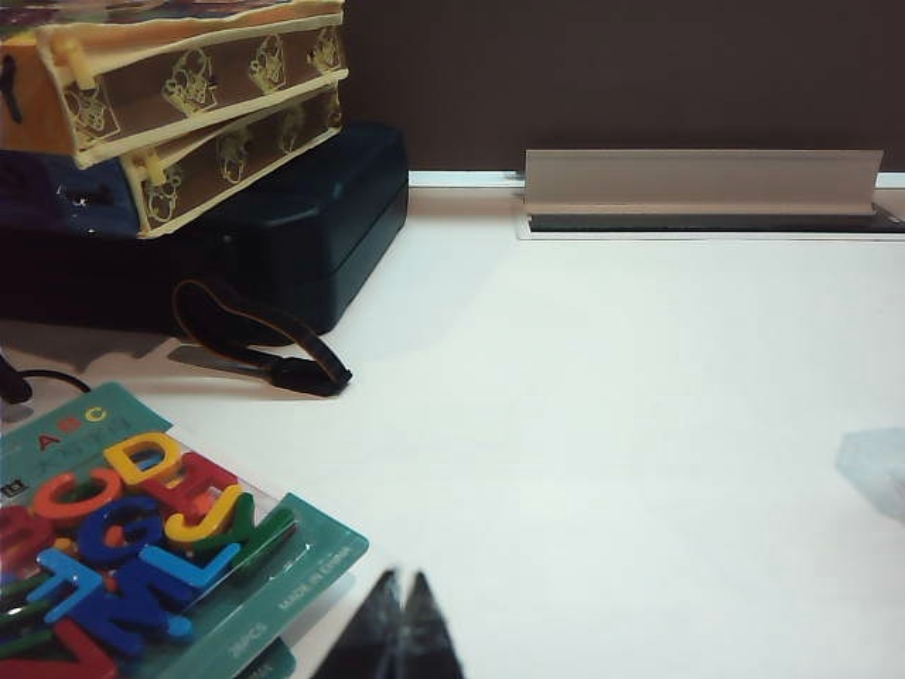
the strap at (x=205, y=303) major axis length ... 12.0 centimetres
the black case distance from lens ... 40.5 centimetres
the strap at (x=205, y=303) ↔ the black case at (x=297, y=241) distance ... 7.0 centimetres
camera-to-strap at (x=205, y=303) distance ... 40.5 centimetres
